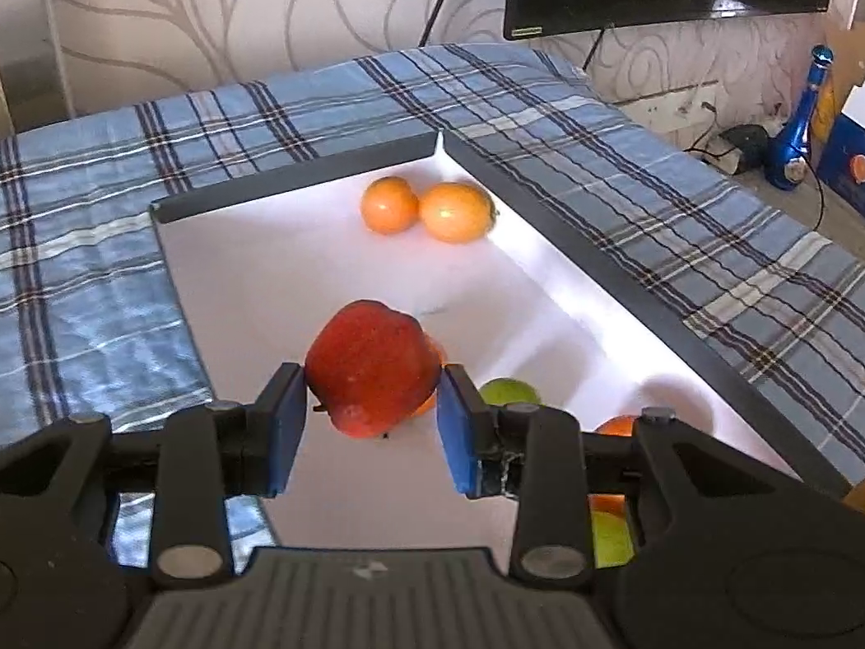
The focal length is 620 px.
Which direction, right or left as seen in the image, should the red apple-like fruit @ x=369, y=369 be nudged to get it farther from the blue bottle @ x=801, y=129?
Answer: left
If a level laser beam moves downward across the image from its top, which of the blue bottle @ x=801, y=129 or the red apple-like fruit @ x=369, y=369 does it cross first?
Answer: the blue bottle
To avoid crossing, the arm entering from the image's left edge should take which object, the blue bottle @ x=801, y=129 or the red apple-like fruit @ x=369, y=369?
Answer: the red apple-like fruit
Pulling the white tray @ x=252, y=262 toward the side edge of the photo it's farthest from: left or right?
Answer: right
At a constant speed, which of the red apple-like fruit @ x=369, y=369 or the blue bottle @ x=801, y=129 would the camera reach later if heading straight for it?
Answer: the blue bottle
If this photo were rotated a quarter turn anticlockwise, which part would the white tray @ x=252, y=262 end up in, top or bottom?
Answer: bottom
